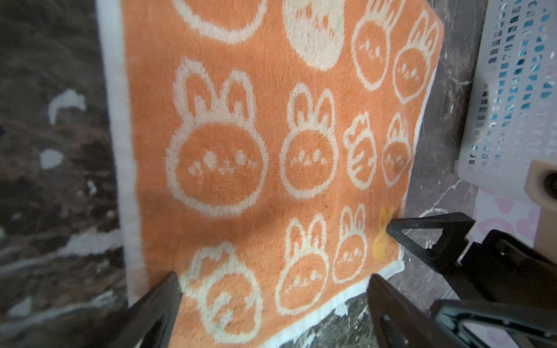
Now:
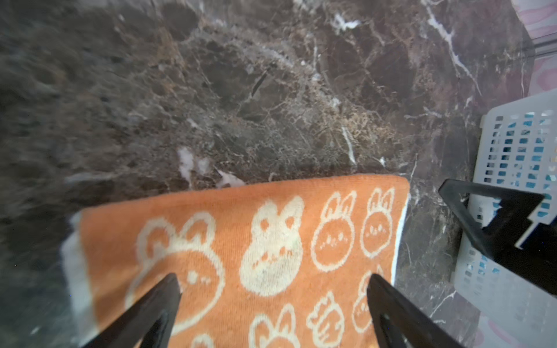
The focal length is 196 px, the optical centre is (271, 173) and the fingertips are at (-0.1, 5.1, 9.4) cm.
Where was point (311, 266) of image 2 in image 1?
[350, 65]
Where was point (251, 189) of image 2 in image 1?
out of view
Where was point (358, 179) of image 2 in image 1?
out of view
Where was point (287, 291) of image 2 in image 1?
[328, 76]
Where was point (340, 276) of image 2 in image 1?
[374, 101]
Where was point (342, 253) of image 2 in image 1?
[377, 73]
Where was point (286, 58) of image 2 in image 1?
out of view
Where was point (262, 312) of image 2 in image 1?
[304, 82]
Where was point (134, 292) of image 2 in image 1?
out of view
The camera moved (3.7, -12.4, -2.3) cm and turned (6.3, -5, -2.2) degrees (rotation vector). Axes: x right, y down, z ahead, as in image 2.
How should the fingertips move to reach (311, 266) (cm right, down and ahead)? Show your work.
Match in image 1: (350, 65)
Lens distortion: small
With the camera's turn undone = (350, 65) rotated by (-6.3, 5, 2.2) degrees = (370, 91)
Parallax in y = 91 - 266 = -175 px
Pixels from centre = 91 - 173 = -82 px
Depth = (focal length * move down - pixels from centre * move ahead) / parallax = (196 * (-12.4) - (-82) * (-2.3)) / (-175) = (-2430.4 - 188.6) / (-175) = -2619 / (-175) = 15.0 cm
Right of the camera ~ 3.1 cm
Down from the camera ~ 6.6 cm
Offset = (right, down, depth) - fingertips = (3.1, 6.6, 15.0) - (-0.1, 5.1, 9.4) = (3.2, 1.5, 5.6) cm
Between the fingers? no
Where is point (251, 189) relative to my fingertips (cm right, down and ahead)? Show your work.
Match in image 1: out of view, so can't triangulate
Estimated depth ~ 11.9 cm
Right of the camera = (x - centre x) * depth / focal length = (251 - 271) * 11.9 / 196 = -1.2 cm
Down from the camera = (y - centre y) * depth / focal length = (189 - 173) * 11.9 / 196 = 1.0 cm
Offset = (right, down, depth) - fingertips = (-1.2, 1.0, 11.9) - (-0.1, 5.1, 9.4) = (-1.1, -4.1, 2.5) cm
Between the fingers? no
